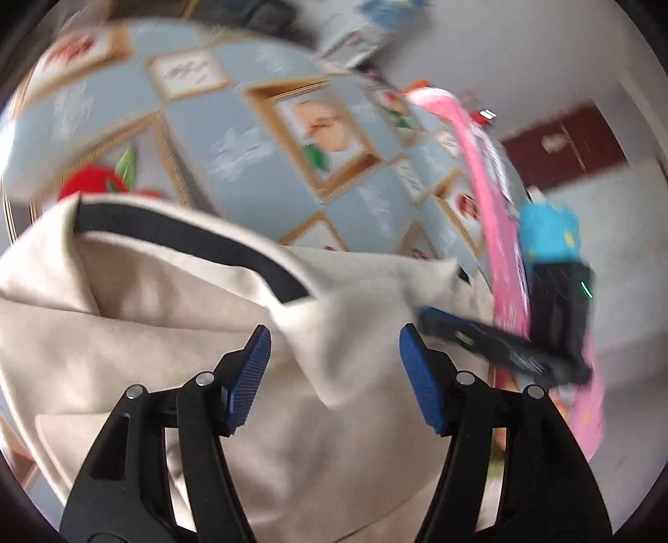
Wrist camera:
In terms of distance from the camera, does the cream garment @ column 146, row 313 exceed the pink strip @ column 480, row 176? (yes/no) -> no
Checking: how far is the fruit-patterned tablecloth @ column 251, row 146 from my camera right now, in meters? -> 0.17 meters.
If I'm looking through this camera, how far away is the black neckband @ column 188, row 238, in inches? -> Approximately 5 inches.
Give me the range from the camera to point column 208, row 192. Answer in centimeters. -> About 15 centimeters.
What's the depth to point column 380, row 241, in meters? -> That's 0.25 meters.
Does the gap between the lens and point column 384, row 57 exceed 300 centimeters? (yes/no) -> no
